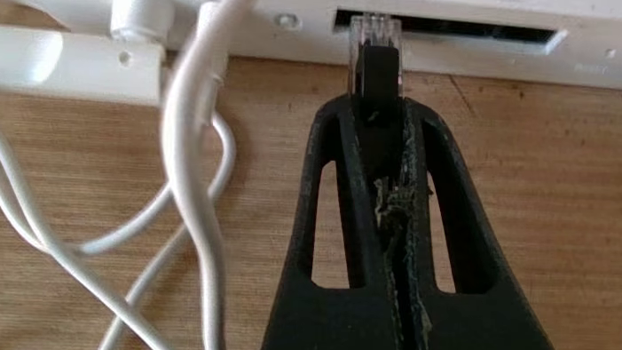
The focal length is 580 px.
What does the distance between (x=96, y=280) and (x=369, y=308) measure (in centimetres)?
8.1

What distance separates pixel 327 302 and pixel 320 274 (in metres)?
0.066

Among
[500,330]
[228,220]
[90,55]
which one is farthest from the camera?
[228,220]

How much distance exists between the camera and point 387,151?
0.380 feet

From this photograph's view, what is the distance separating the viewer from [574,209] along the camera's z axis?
0.516 feet

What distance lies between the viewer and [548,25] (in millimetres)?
140

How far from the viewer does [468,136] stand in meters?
0.163

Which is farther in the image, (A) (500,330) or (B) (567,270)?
(B) (567,270)

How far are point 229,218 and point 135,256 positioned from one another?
2.5 cm

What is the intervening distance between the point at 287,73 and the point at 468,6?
0.181 feet

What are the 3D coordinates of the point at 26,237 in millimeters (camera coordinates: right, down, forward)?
(-68, 15, 140)

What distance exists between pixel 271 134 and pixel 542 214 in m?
0.077

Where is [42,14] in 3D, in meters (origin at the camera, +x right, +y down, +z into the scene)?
(-0.077, -0.046, 0.165)

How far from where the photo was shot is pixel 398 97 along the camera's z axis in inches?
4.65

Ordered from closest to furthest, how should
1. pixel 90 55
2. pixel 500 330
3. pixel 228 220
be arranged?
1. pixel 500 330
2. pixel 90 55
3. pixel 228 220

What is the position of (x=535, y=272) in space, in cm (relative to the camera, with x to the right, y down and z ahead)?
(5.9, 2.5, 15.1)

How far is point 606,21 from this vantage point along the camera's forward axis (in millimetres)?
138

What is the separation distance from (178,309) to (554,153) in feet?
0.361

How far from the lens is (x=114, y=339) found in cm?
13.8

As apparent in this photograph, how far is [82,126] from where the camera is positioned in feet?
0.511

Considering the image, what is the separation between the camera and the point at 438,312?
0.081m

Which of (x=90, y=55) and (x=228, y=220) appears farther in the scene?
(x=228, y=220)
